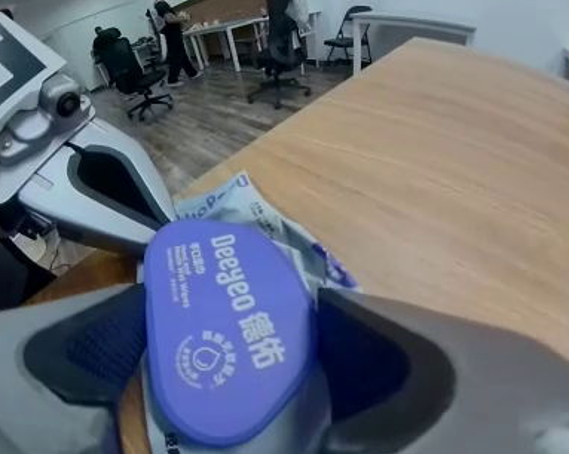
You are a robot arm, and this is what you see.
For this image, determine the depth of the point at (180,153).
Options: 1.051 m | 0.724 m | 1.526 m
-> 1.526 m
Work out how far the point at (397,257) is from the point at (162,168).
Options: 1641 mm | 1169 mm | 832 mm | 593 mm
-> 1641 mm
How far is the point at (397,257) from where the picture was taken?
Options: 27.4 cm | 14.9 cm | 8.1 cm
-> 14.9 cm
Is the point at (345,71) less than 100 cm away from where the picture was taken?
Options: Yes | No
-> No
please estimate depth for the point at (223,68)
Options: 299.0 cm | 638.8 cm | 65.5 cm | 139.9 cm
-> 299.0 cm
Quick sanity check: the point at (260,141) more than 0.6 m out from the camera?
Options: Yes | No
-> No
